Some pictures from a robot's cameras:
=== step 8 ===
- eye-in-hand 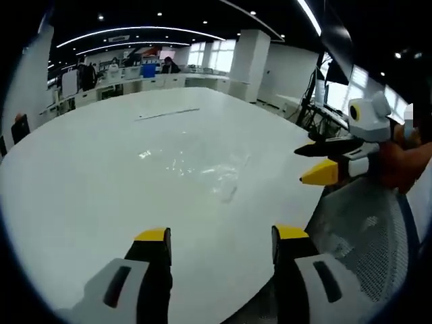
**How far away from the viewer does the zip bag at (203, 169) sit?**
12.2 in

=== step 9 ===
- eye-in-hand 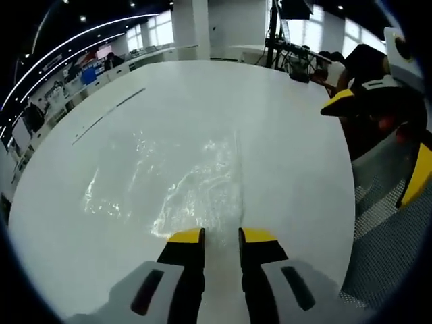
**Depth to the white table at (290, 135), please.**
8.7 in

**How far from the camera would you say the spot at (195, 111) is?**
10.7 in

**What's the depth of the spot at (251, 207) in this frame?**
5.7 in

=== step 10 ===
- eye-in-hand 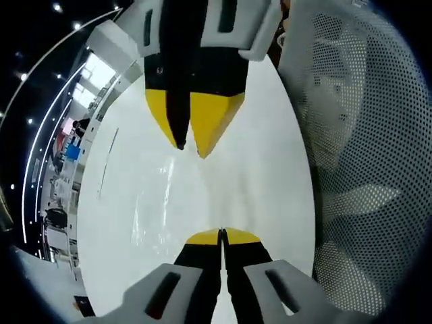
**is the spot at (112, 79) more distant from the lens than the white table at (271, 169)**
Yes

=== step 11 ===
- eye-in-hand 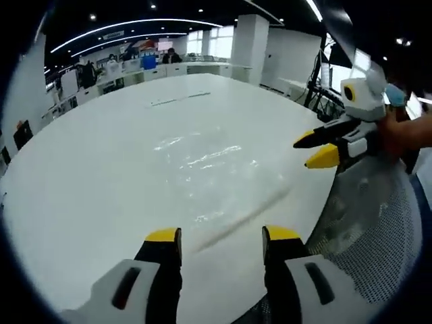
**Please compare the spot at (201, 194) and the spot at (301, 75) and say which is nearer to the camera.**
The spot at (201, 194)

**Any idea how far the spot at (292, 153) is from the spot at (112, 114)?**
25.4 in

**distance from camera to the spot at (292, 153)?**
12.7 in

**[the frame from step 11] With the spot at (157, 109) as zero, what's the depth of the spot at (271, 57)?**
120.7 in

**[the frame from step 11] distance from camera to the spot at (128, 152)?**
10.6 in

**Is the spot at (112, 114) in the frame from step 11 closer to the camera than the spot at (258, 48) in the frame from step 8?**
Yes

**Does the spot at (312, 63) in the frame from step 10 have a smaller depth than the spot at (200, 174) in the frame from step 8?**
Yes

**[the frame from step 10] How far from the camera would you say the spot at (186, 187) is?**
8.5 in

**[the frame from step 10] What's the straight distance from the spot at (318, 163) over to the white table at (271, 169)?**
2.5 in

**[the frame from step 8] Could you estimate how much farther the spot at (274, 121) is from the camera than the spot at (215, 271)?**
22.5 in

